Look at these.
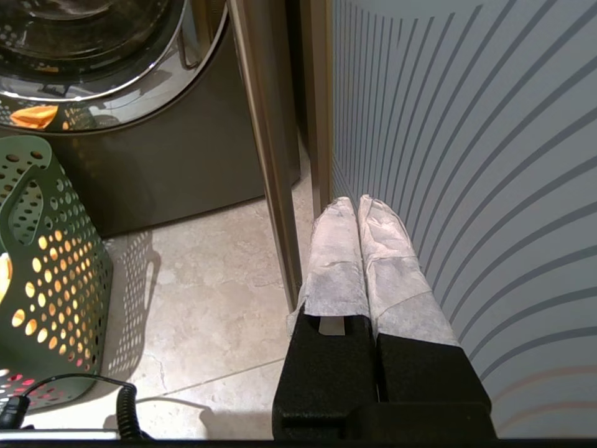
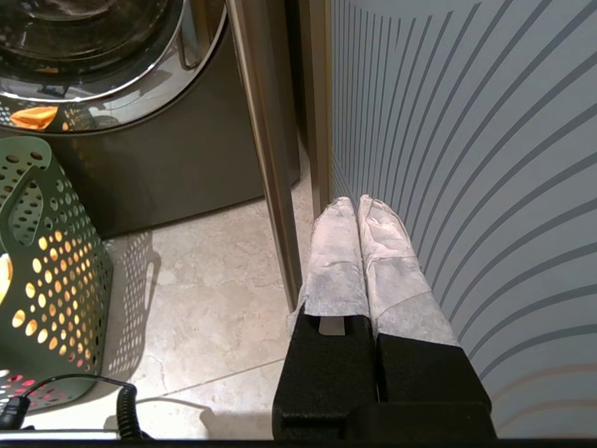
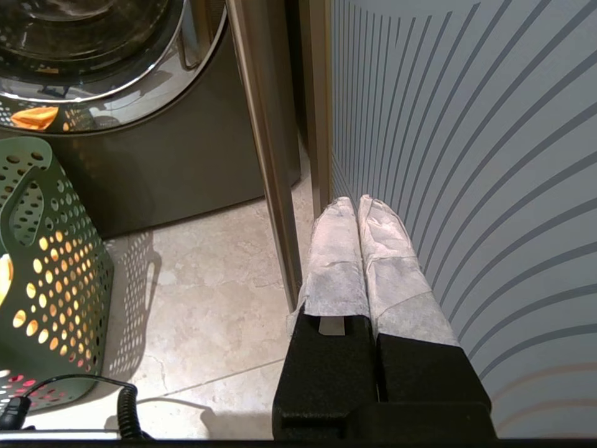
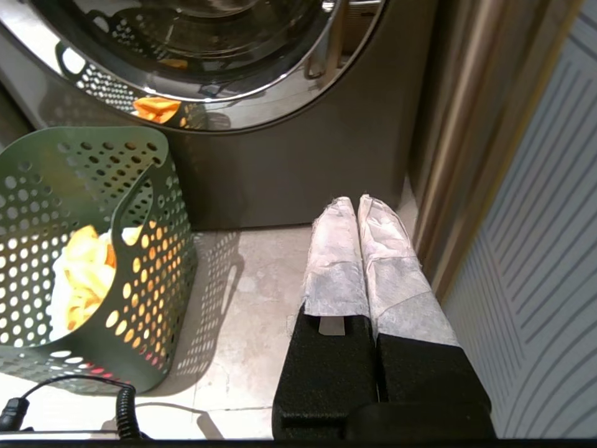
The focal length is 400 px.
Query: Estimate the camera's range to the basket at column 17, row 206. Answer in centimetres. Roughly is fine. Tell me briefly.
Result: Maybe 69 centimetres.
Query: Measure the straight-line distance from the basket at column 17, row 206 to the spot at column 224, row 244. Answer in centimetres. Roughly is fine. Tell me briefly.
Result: roughly 37 centimetres
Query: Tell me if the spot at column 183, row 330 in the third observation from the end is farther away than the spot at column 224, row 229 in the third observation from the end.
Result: no
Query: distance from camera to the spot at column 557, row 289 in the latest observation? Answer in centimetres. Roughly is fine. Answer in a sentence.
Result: The spot at column 557, row 289 in the latest observation sits about 24 centimetres away.
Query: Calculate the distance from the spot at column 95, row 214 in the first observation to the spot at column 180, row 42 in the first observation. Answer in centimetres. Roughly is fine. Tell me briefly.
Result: The distance is about 42 centimetres.
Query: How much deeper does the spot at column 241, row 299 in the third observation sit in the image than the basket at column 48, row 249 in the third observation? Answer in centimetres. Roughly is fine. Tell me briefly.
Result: 19 centimetres more distance.
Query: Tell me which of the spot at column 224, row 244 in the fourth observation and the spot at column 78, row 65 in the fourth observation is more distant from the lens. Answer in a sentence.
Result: The spot at column 224, row 244 in the fourth observation sits farther back.
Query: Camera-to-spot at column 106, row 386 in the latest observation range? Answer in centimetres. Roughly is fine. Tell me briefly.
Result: Roughly 65 centimetres from the viewpoint.
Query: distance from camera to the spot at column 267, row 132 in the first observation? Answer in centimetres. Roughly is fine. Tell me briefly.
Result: About 31 centimetres.
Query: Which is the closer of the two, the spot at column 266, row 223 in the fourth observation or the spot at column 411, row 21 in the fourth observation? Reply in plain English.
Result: Looks like the spot at column 411, row 21 in the fourth observation.
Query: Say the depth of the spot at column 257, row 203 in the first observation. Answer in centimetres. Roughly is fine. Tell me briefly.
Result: 96 centimetres from the camera.
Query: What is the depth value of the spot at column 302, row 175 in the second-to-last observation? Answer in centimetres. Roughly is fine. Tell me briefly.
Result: It's 99 centimetres away.
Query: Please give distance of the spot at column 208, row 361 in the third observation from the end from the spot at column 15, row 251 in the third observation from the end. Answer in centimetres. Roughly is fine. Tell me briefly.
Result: Just about 36 centimetres.
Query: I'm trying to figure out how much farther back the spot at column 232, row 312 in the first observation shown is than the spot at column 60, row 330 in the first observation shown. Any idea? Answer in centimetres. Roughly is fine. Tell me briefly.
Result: 17 centimetres farther.
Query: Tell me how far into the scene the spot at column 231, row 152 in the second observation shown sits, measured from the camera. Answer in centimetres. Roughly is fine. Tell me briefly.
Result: Around 82 centimetres.
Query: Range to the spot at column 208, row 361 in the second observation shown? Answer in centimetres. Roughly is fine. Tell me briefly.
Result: 74 centimetres, roughly.
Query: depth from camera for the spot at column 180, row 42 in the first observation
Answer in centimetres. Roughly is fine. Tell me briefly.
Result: Around 63 centimetres.
